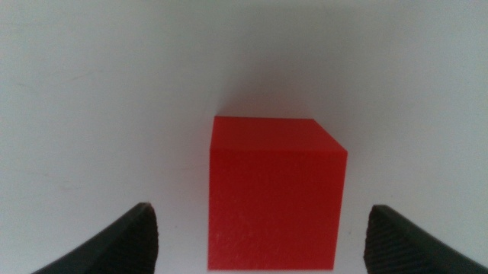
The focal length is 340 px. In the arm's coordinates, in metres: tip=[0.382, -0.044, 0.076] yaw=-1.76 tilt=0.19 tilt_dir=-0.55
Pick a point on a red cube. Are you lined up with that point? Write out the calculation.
Red cube: at (275, 193)
Going straight down, the gripper lands at: (259, 229)
Error right in the image ≈ 0.006 m
Error up in the image ≈ 0.013 m
Image right, in the arm's axes = (cos(yaw), sin(yaw)) = (cos(-1.76), sin(-1.76)) = (-0.188, -0.982)
Image up, in the arm's axes = (-sin(yaw), cos(yaw)) = (0.982, -0.188)
Move = error right × image right + error up × image up = 0.006 × (-0.188, -0.982) + 0.013 × (0.982, -0.188) = (0.012, -0.008) m
New position = tip + move = (0.382, -0.044) + (0.012, -0.008) = (0.394, -0.052) m
Length of the move = √(0.012² + (-0.008)²) = 0.014 m
Lined up (within 0.02 m)? 0.014 < 0.02, so yes
